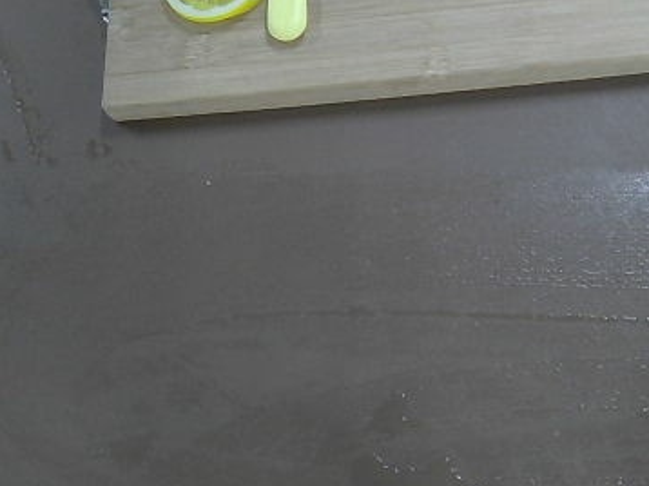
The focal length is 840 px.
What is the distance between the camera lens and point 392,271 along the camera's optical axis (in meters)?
0.427

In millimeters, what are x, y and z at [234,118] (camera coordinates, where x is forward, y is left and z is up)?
(473, 50, 69)

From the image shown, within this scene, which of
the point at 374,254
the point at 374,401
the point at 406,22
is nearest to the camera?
the point at 374,401

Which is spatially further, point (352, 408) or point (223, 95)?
point (223, 95)

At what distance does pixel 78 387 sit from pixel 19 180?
5.07 inches

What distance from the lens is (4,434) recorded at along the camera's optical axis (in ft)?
1.400

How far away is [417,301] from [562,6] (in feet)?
0.581

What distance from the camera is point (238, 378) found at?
1.373 feet

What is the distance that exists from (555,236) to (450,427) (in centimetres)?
11.0

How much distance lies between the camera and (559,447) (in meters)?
0.383

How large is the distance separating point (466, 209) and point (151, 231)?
0.169 m

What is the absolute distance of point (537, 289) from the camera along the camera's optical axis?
0.412m

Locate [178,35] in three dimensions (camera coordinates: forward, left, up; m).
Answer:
(0.478, 0.081, 0.116)

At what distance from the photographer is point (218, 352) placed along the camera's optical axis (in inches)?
16.73

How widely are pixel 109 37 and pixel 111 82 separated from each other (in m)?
0.030

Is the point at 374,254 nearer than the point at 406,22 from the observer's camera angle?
Yes

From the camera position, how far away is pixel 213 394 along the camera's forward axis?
41.8 cm

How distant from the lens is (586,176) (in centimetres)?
42.9

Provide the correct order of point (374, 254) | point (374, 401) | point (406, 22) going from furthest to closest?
point (406, 22) > point (374, 254) > point (374, 401)

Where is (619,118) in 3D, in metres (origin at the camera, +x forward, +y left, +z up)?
(0.438, -0.154, 0.065)

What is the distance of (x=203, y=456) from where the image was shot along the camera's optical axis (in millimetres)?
407

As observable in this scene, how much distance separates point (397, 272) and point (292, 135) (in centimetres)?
10.0

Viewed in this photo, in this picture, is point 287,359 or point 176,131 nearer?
point 287,359
